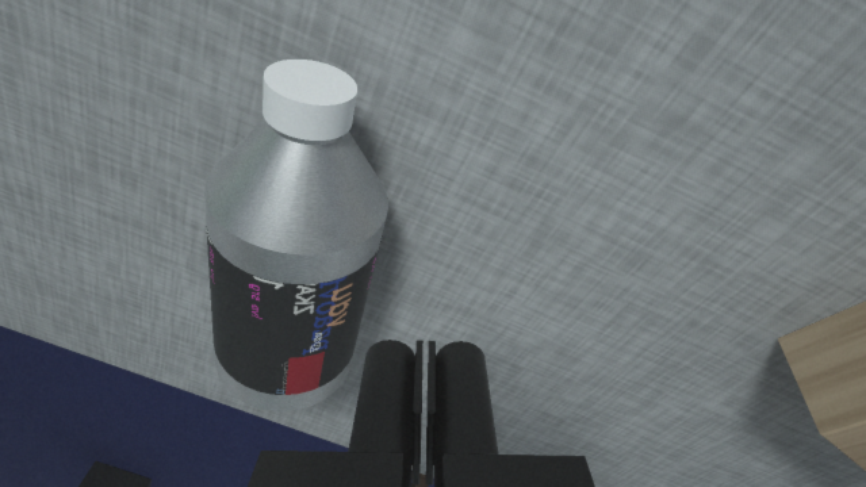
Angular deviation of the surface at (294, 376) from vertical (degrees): 66°
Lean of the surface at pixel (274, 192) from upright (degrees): 55°
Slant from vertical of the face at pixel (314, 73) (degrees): 0°
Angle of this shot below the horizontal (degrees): 49°
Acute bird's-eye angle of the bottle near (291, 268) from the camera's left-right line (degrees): 76°
